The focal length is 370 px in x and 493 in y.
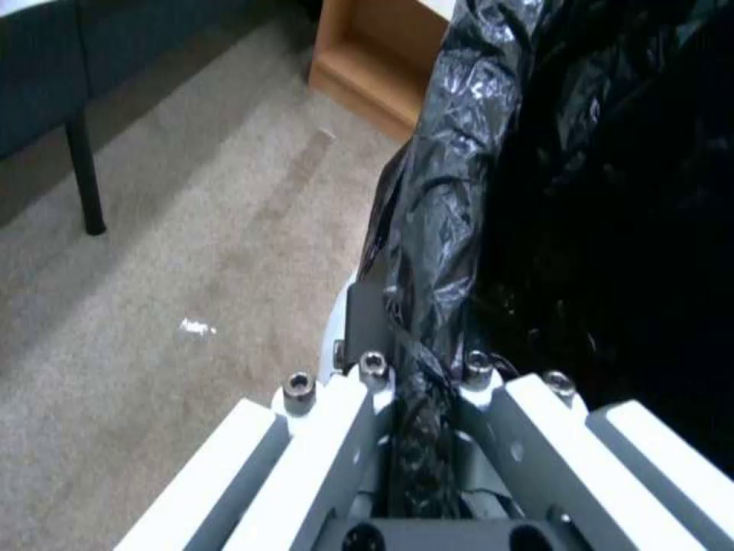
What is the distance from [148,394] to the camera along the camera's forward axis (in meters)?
0.509

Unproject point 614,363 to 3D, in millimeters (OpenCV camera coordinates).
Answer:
(150, 40, 226)

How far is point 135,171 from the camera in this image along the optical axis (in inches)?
27.45

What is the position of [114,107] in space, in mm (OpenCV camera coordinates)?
(-509, -253, 761)

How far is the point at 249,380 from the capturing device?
1.853ft

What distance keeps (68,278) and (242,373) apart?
275 mm

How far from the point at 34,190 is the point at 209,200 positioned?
10.32 inches

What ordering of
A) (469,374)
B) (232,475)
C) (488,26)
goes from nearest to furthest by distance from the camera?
(232,475)
(469,374)
(488,26)

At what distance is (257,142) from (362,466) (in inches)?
33.40

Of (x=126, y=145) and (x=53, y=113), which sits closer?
(x=53, y=113)

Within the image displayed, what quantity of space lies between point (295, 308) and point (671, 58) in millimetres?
569

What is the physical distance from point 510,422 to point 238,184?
0.763 m

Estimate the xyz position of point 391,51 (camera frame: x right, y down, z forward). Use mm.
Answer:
(79, -507, 1146)

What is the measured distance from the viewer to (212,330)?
0.587 m

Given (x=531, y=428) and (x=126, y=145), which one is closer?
(x=531, y=428)

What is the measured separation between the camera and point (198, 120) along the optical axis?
0.828 m

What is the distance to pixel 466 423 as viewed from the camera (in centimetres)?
9.2

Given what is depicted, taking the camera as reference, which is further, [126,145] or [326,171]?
[326,171]

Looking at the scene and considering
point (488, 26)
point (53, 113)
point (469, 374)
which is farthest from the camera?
point (53, 113)

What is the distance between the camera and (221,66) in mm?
963

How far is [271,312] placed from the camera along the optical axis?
63.9 cm

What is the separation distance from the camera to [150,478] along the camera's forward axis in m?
0.461

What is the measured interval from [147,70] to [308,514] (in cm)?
100.5
